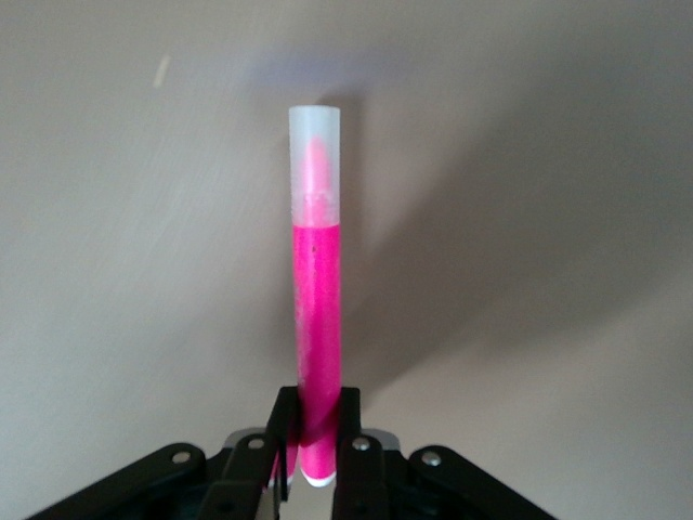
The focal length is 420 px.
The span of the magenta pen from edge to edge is 0.6 inches.
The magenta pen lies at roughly 4.8 inches from the camera.
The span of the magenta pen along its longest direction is 5.1 inches.
